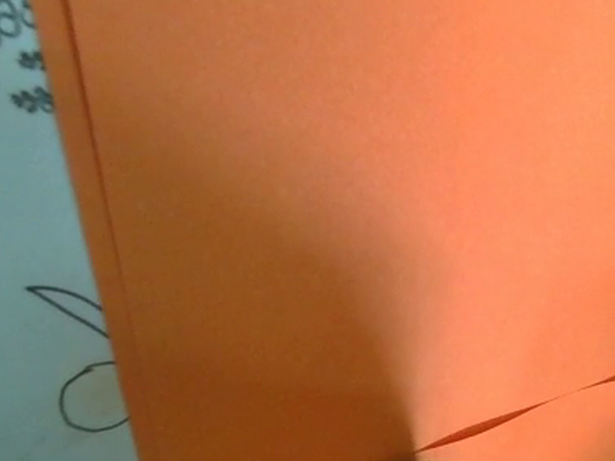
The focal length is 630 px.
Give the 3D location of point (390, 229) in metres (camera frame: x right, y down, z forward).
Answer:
(0.011, 0.000, 0.080)

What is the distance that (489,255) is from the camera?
8.9cm

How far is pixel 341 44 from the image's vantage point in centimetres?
7.1

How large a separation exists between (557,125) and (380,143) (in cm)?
3.1

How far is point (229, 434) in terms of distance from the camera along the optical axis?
7.6cm

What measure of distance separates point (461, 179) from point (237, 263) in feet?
0.11

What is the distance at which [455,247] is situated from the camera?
8.5 centimetres

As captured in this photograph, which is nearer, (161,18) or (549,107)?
(161,18)

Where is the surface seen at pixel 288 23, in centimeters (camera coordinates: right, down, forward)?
(-0.2, -2.1, 6.7)

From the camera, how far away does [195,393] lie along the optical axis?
0.07m

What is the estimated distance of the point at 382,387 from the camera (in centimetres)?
8.5

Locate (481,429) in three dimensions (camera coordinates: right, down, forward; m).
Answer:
(0.028, 0.032, 0.097)

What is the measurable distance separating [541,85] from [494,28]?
0.01m

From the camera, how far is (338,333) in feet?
0.26

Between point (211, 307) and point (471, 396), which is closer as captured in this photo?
point (211, 307)

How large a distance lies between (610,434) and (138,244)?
99 mm

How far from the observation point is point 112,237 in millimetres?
64

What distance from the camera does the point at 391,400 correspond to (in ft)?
0.28

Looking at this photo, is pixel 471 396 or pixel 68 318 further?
pixel 471 396

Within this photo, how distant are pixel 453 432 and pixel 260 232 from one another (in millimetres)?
47

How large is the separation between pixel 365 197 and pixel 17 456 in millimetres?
46
